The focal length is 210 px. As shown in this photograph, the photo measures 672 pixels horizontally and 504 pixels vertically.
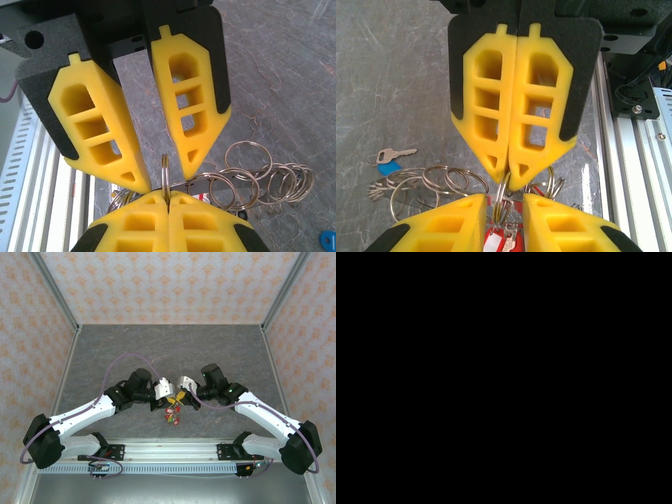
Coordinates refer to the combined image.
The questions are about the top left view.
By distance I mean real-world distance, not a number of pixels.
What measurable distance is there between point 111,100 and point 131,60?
1.145 feet

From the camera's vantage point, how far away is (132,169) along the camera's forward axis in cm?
8.8

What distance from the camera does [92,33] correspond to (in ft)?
0.294

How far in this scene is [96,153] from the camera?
0.087 meters

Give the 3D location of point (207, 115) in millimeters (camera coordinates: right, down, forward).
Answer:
(15, -4, 85)

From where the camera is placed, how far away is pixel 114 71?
0.398ft

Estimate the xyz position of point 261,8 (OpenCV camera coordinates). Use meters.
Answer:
(0.198, -0.250, 0.439)

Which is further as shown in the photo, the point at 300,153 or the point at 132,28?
the point at 300,153

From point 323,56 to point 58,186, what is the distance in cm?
47.3

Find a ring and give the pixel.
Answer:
(164,176)

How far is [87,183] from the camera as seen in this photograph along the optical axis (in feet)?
0.938

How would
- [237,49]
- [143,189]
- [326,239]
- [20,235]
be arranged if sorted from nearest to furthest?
[143,189]
[326,239]
[20,235]
[237,49]

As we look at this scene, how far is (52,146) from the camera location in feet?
1.057

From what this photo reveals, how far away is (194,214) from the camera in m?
0.071

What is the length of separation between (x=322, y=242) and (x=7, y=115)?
50.1cm

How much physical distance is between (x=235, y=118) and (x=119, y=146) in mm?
255

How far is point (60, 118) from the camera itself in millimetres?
76

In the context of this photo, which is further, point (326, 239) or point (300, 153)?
point (300, 153)
